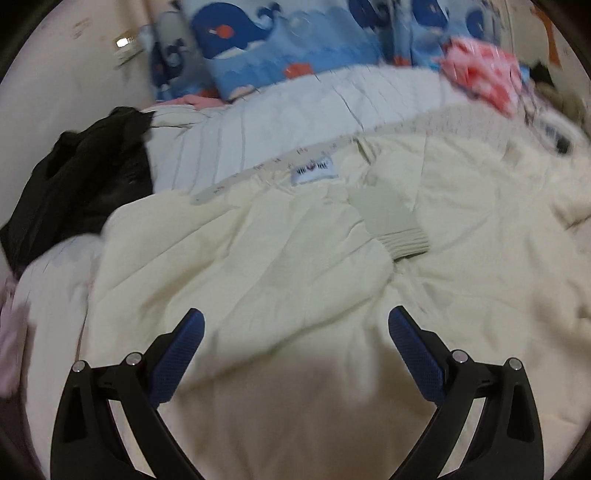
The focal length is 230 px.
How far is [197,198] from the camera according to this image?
38.7 centimetres

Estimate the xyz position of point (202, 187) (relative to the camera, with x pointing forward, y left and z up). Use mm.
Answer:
(405, 184, 115)

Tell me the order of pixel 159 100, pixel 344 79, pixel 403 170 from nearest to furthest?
pixel 403 170
pixel 344 79
pixel 159 100

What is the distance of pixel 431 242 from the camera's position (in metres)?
0.197

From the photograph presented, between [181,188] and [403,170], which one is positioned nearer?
[403,170]

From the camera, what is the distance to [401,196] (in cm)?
24.3

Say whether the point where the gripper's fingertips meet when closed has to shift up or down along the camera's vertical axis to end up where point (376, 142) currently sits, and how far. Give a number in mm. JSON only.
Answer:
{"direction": "up", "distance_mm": 214}

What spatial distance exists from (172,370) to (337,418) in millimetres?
108

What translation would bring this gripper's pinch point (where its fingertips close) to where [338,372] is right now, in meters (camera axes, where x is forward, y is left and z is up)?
(0.007, -0.029, -0.052)

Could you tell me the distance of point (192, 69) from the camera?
0.559 m

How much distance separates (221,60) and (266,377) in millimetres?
820

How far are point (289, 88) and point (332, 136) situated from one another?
1.081 feet

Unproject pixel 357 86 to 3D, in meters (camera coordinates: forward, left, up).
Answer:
(0.468, -0.159, 0.417)

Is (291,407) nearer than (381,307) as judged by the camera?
Yes

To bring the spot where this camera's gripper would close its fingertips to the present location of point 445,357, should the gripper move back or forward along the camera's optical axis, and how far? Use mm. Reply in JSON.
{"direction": "back", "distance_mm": 66}

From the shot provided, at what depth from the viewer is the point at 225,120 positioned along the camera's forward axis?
0.506m

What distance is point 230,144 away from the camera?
0.449 metres

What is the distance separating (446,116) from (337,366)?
52.2 cm

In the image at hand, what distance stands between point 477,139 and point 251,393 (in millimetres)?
506

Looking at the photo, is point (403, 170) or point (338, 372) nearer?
point (338, 372)

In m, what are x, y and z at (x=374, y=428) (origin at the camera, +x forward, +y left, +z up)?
(0.104, -0.050, -0.116)

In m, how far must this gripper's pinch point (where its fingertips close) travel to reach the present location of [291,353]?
0.050

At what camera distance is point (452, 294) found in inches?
6.03

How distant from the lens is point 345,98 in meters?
0.450

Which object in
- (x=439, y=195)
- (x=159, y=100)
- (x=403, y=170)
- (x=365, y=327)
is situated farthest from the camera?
(x=159, y=100)

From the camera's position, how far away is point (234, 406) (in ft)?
0.434

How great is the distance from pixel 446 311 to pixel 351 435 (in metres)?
0.116
